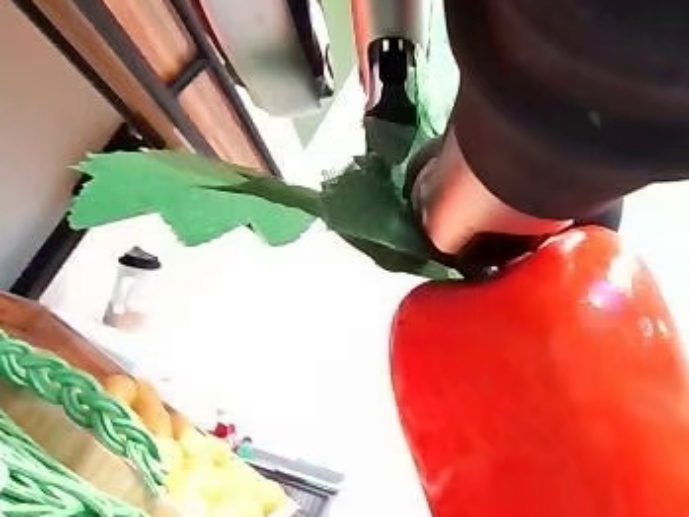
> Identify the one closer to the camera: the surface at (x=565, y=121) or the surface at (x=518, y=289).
surface at (x=565, y=121)
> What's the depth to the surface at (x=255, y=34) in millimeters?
117
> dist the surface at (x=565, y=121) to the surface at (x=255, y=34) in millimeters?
74
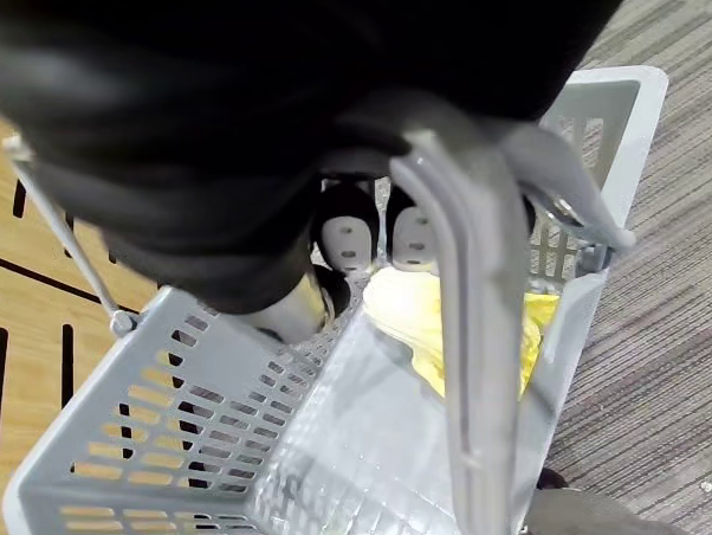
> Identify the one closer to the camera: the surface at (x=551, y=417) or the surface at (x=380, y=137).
surface at (x=380, y=137)
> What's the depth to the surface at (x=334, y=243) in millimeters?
100
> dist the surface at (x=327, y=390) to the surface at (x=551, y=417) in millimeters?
263
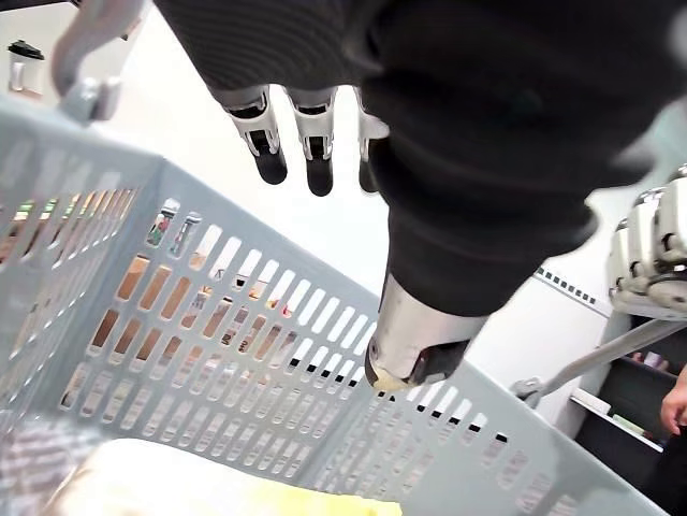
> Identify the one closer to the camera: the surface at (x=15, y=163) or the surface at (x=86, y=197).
surface at (x=15, y=163)
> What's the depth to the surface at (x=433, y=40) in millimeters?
48
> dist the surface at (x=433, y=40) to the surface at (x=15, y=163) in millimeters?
114
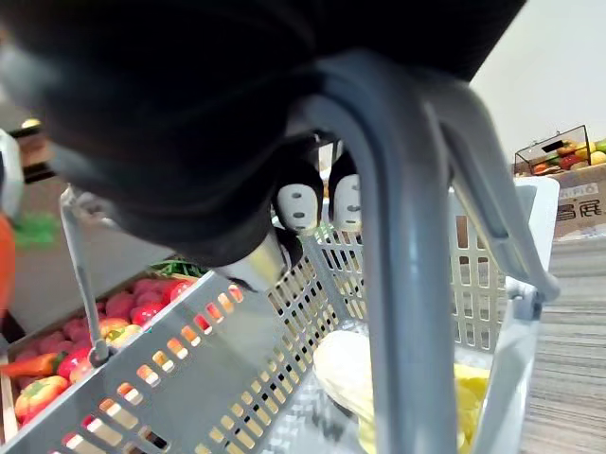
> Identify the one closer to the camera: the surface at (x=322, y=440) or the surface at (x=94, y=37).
surface at (x=94, y=37)
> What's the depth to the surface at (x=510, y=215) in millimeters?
84
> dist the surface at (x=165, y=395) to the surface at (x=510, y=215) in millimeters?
270
